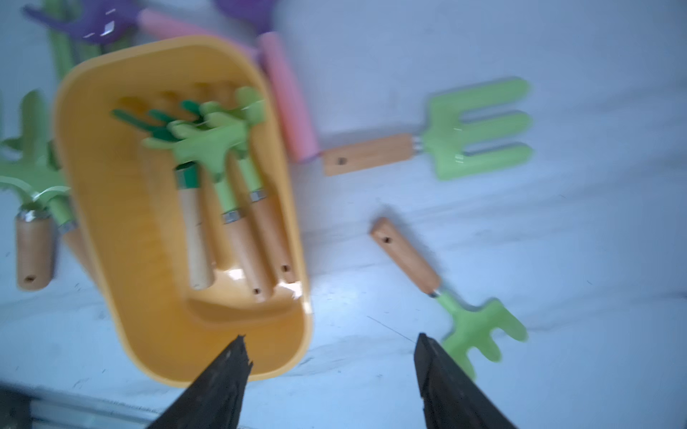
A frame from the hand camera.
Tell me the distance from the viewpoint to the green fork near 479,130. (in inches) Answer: approximately 8.5in
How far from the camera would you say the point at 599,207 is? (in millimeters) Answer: approximately 228mm
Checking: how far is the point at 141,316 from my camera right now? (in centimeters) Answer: approximately 20.7cm
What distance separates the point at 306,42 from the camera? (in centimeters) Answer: approximately 21.3cm
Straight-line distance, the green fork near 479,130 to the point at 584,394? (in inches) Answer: approximately 11.6in
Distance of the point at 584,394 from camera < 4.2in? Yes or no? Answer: no
